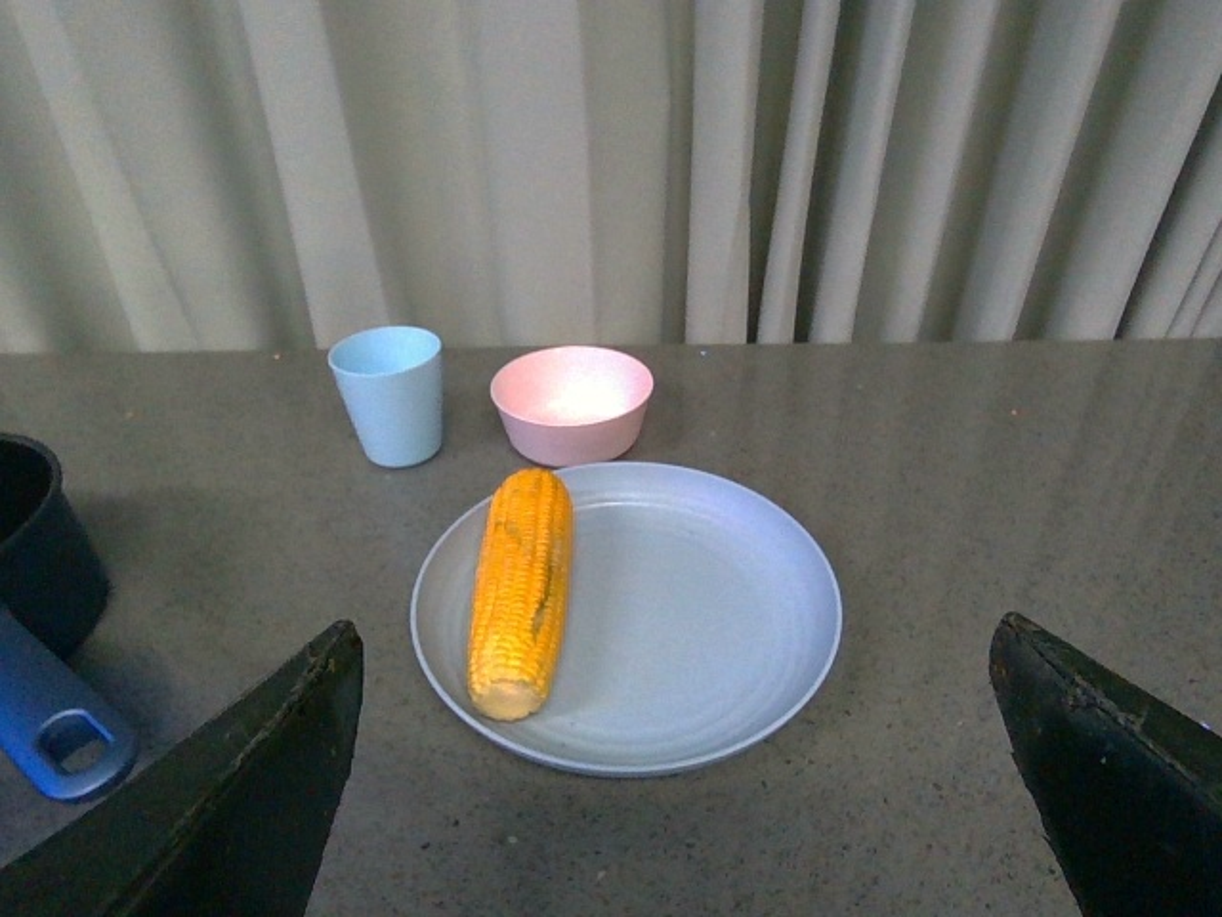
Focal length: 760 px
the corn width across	1.8 in
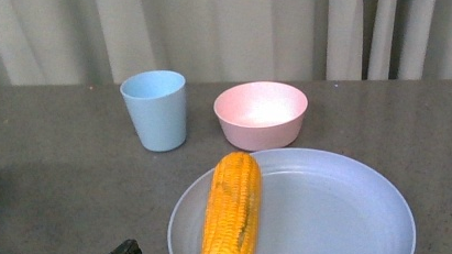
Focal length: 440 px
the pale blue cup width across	2.6 in
